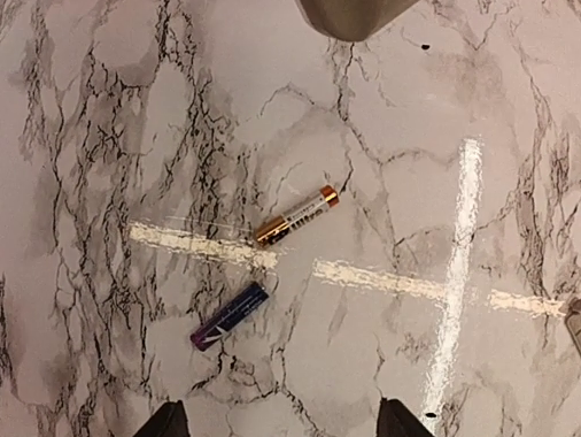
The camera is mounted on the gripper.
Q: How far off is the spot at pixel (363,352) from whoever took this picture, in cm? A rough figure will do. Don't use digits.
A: eighteen centimetres
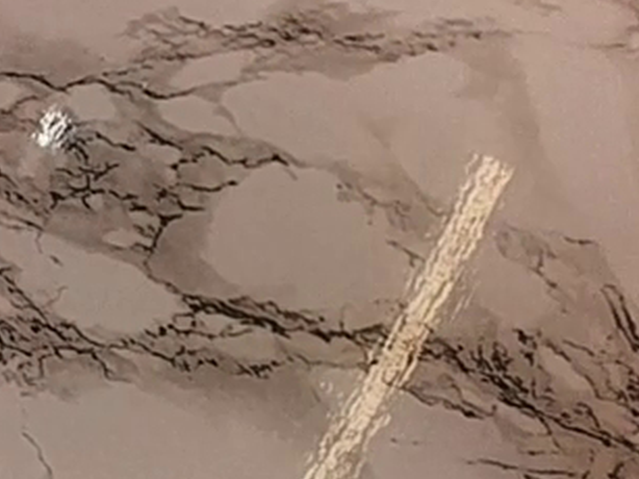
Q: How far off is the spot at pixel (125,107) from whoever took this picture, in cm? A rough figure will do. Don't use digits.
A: twenty-three centimetres
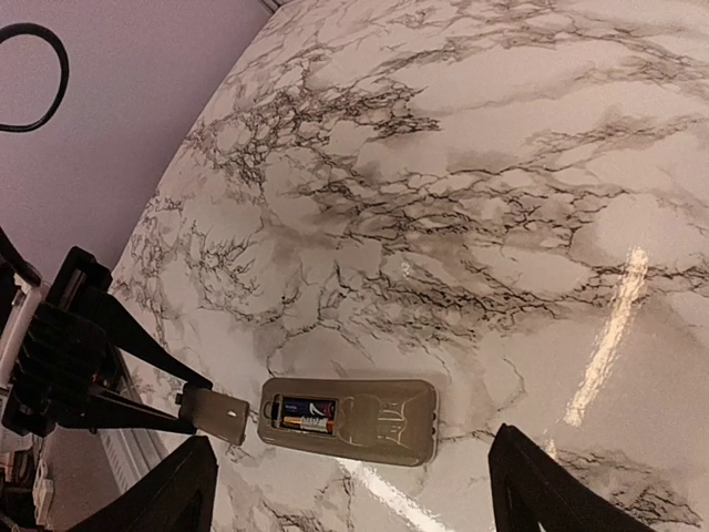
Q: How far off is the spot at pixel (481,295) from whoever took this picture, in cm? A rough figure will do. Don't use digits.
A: twenty-one centimetres
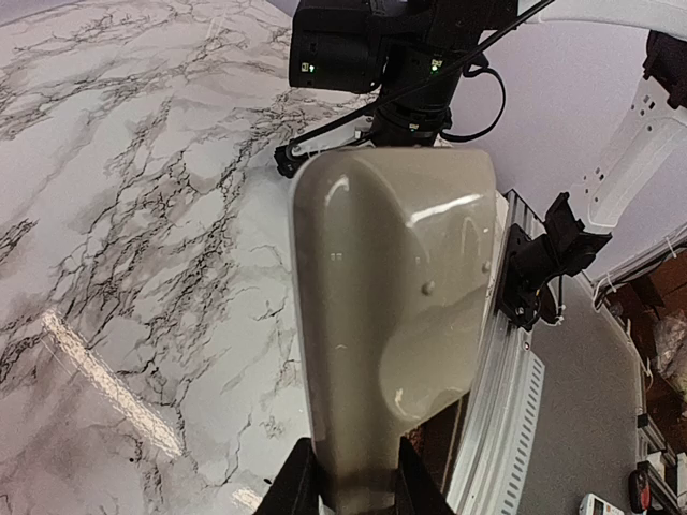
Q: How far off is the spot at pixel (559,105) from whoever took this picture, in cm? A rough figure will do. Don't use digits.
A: fifty centimetres
